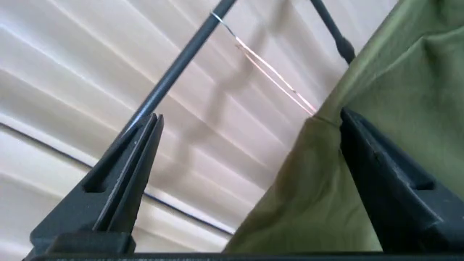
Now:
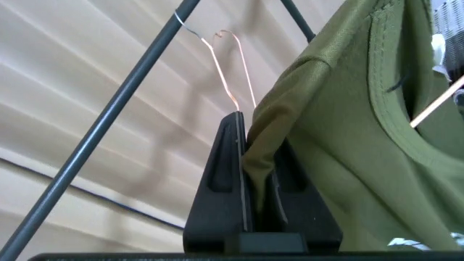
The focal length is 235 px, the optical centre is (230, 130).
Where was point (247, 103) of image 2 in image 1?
[270, 102]
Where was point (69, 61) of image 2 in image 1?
[106, 58]
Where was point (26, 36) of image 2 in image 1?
[71, 35]
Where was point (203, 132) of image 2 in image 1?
[226, 130]
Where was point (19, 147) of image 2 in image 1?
[61, 136]
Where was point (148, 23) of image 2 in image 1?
[179, 23]
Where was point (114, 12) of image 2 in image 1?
[149, 12]
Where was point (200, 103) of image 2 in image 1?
[224, 101]
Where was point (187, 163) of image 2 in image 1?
[209, 159]
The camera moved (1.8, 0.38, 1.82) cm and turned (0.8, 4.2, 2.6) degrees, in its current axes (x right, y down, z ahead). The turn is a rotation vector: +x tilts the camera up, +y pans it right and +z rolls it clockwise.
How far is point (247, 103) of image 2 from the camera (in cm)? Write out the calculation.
In image 1: (270, 102)
Lens distortion: small
Without the rotation = (270, 102) rotated by (-0.8, -4.2, -2.6) degrees = (251, 104)
Parallax in x = 251 - 247 = 4 px, too small to triangulate
Depth by eye: about 88.3 cm
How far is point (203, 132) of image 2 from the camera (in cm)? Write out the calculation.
In image 1: (226, 130)
Lens distortion: small
Without the rotation = (226, 130) rotated by (-0.8, -4.2, -2.6) degrees = (209, 134)
Parallax in x = 209 - 203 = 6 px, too small to triangulate
Depth by eye: about 78.8 cm
